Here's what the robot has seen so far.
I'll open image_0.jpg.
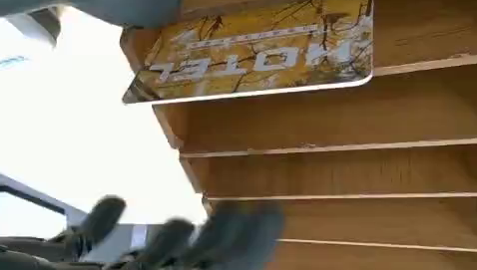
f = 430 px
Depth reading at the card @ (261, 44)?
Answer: 4.1 inches, roughly.
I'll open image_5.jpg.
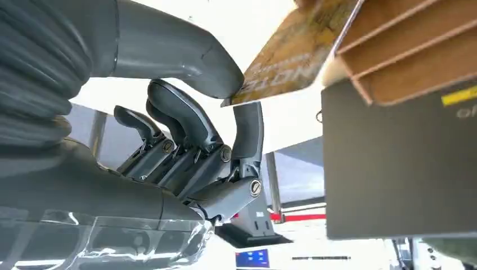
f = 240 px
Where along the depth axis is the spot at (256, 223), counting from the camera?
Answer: Somewhere near 55.6 inches.
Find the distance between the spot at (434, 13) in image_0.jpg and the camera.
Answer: 5.1 inches or so.
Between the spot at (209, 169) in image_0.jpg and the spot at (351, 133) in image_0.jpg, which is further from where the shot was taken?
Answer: I think the spot at (209, 169) in image_0.jpg.
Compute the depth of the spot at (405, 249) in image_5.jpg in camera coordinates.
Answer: About 67.3 inches from the camera.
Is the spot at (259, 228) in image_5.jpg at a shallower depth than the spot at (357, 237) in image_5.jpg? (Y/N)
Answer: N
